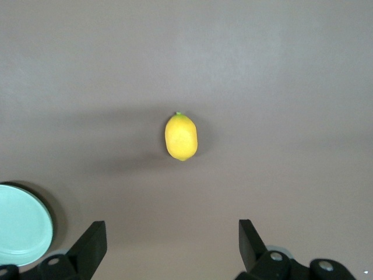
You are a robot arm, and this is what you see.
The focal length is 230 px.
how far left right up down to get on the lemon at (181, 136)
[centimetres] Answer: right 0.1, then up 4.0
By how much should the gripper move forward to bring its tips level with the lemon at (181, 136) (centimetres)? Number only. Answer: 24.9
